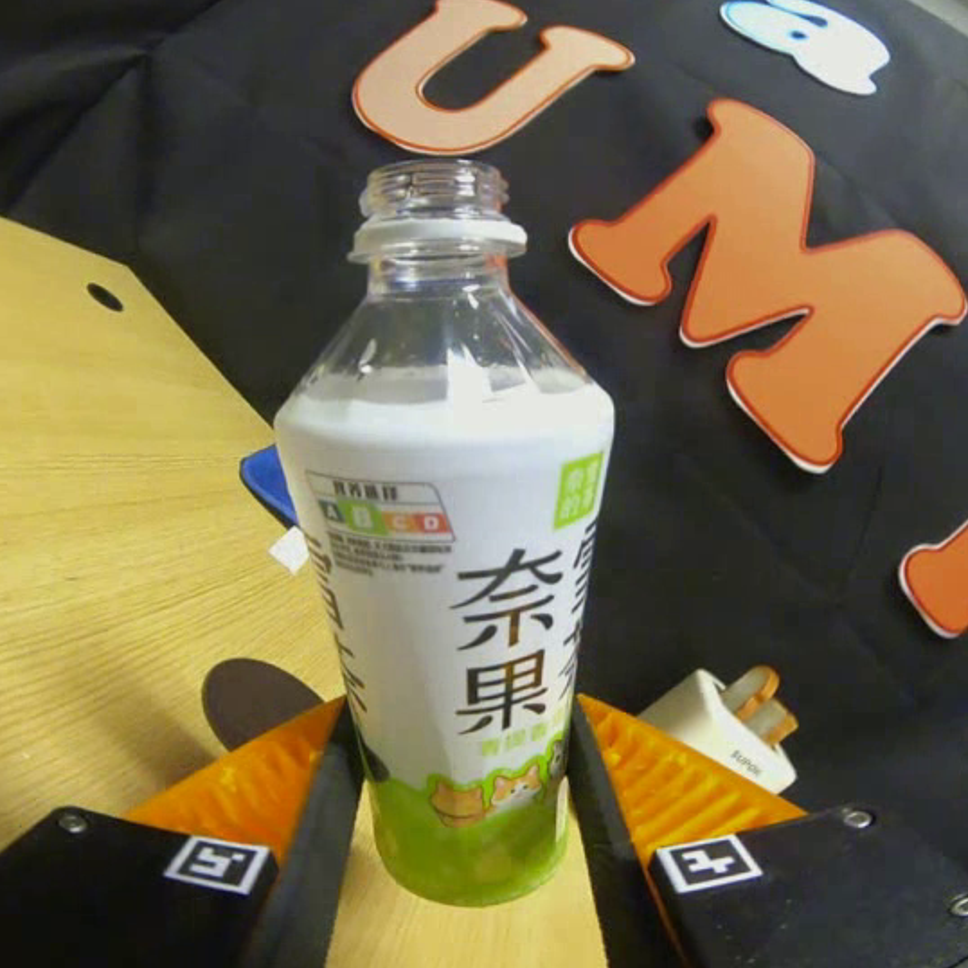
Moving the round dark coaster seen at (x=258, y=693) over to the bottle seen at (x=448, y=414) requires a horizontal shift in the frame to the right.
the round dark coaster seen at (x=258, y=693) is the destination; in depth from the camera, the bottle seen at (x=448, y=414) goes farther
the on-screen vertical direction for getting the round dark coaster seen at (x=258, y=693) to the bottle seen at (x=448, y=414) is up
